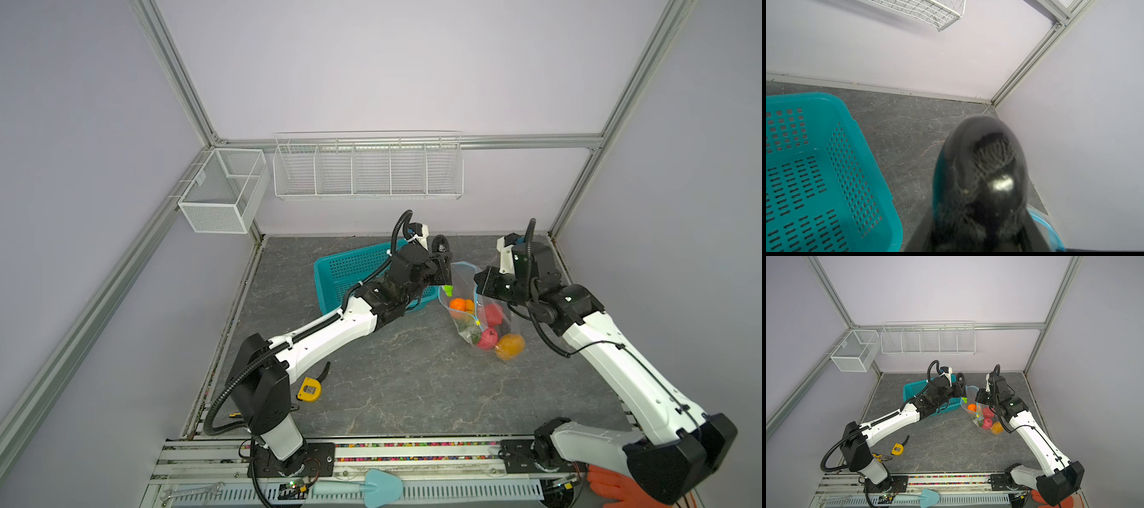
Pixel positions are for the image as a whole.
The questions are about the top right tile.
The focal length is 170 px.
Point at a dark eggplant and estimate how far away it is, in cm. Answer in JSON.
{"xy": [983, 178], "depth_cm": 5.8}
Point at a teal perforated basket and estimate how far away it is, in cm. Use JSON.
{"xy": [793, 178], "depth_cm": 27.9}
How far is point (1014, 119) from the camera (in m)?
0.72
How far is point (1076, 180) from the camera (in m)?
0.54
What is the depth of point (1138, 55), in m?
0.45
